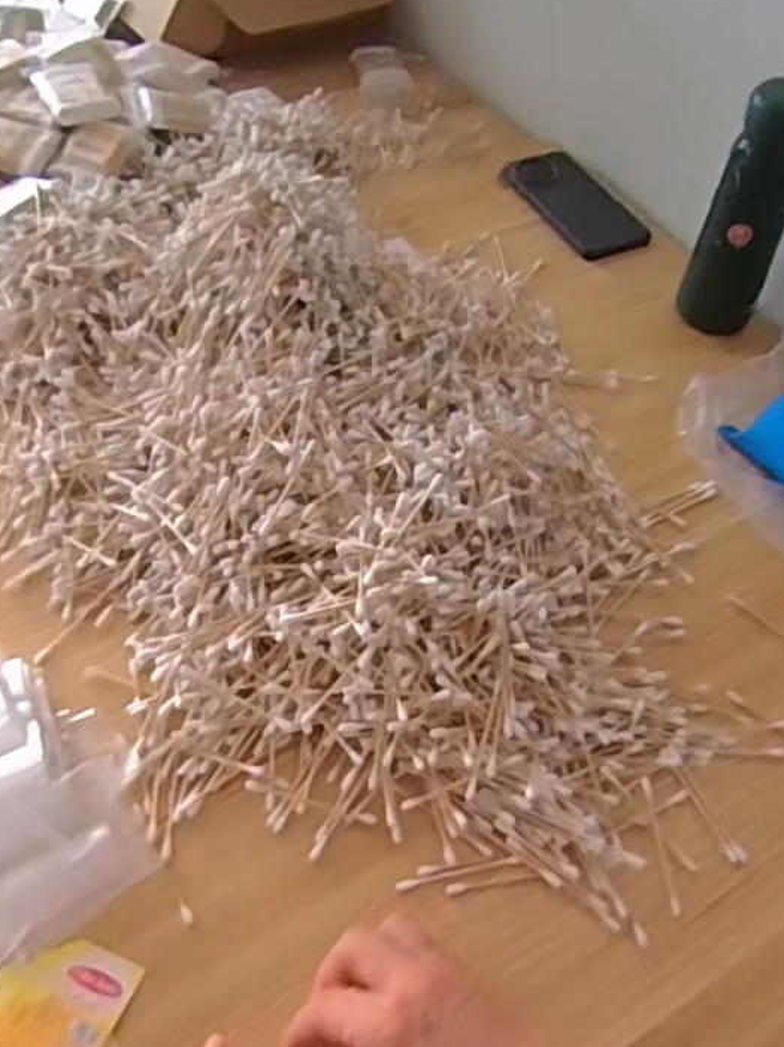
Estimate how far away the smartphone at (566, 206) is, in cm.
82.4
